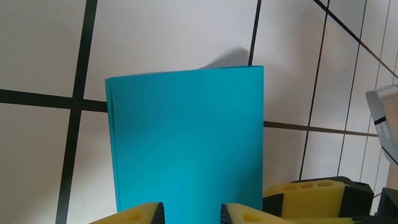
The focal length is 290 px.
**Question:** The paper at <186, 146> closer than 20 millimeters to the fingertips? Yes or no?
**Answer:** No.

